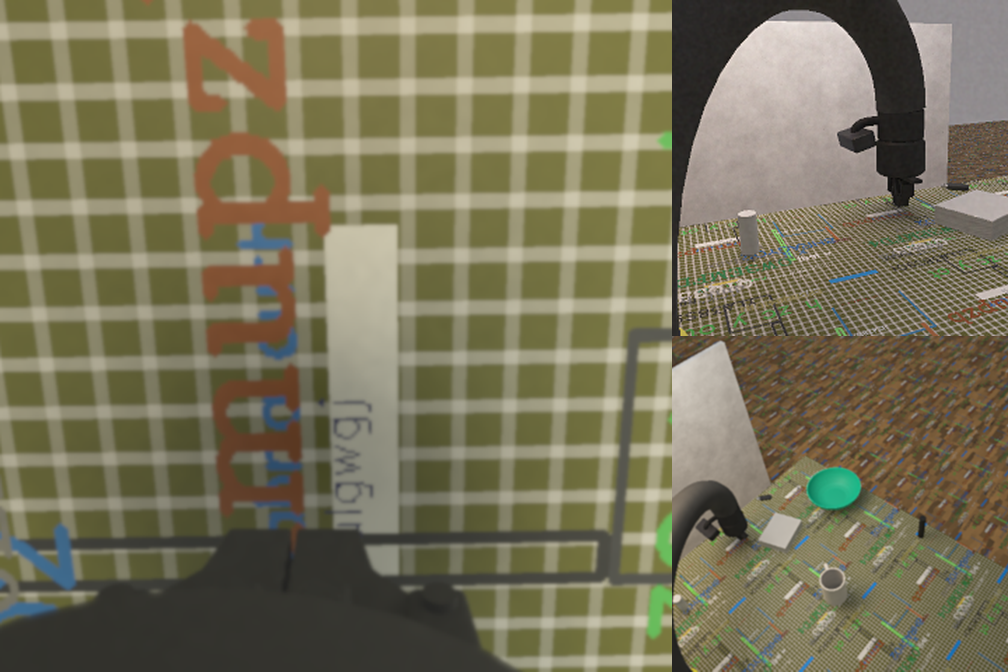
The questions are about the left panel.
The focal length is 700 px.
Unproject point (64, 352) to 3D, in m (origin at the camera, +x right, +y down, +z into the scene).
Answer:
(-0.046, 0.003, 0.120)

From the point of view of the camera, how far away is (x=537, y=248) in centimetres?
11.2

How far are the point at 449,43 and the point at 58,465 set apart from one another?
0.317 feet

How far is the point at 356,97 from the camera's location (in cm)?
10.7

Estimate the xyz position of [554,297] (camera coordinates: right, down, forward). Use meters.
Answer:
(0.036, -0.007, 0.114)

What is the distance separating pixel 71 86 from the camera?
0.108 meters

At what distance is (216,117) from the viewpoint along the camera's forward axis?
108 mm

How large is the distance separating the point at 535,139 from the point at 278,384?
0.190 feet

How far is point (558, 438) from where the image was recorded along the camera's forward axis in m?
0.120

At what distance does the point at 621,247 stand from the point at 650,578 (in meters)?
0.062

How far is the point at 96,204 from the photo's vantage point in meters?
0.113

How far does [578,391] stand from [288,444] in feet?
0.166

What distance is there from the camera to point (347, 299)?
0.115 meters

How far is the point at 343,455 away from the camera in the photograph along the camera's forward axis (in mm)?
123

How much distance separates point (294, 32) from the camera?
10.5cm

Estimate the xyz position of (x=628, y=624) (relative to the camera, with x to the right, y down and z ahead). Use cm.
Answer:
(5.5, 5.4, 12.9)
